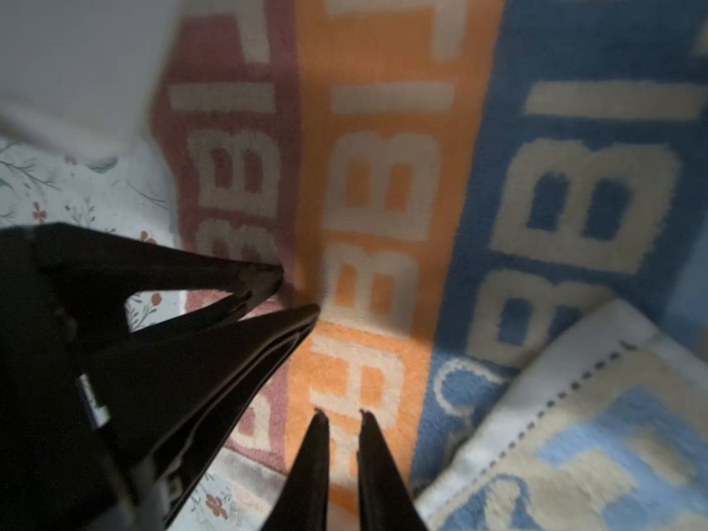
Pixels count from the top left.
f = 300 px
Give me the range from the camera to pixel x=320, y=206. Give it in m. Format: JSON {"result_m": 0.120}
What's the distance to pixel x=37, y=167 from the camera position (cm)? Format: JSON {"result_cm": 17.5}
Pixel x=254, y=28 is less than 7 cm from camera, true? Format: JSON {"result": false}
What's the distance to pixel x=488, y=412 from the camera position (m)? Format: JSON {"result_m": 0.118}
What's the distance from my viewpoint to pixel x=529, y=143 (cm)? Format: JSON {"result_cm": 9.0}
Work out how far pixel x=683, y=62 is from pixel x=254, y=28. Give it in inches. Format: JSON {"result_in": 5.1}
